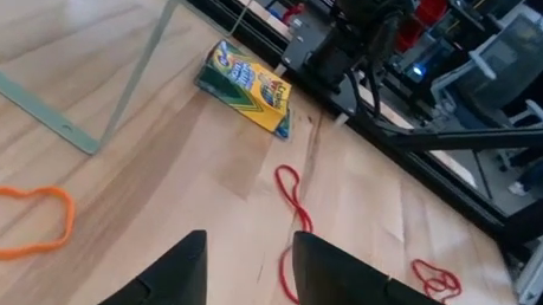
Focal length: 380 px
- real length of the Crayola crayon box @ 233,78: 105 millimeters
